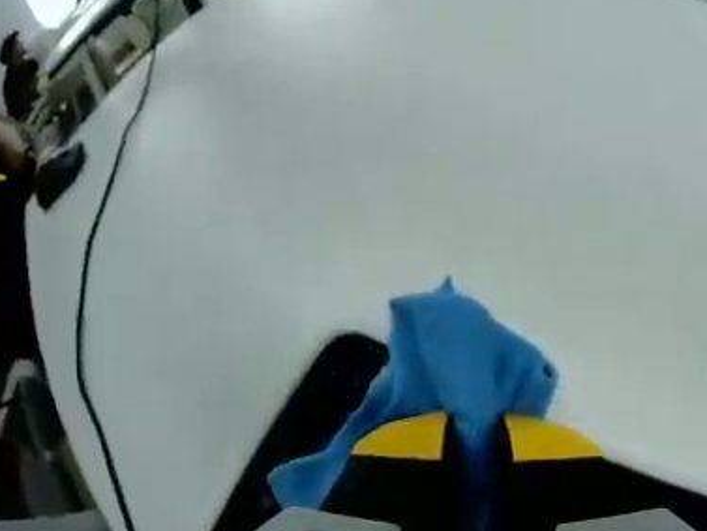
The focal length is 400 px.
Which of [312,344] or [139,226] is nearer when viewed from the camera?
[312,344]

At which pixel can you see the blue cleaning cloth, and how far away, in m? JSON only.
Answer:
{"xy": [456, 366], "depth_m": 0.111}

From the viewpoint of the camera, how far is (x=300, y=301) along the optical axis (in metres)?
0.179

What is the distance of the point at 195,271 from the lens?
0.214 metres

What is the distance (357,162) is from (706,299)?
0.179m

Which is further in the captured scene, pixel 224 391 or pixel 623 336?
pixel 224 391

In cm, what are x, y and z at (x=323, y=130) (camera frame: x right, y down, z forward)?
(-2.0, -8.0, 22.8)

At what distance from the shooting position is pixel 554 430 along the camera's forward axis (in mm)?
87

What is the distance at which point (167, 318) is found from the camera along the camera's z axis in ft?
0.682

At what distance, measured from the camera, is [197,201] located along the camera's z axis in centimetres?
24.3

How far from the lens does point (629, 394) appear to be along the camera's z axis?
0.360 ft

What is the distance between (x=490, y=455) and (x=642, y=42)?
26.4 cm

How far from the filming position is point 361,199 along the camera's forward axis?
0.631ft

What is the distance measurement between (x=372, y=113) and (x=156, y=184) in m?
0.176

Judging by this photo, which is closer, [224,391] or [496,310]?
[496,310]

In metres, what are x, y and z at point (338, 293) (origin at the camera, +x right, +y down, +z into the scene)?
(-0.007, 0.012, 0.173)

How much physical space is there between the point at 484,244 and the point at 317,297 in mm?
76

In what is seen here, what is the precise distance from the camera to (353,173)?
0.202 m
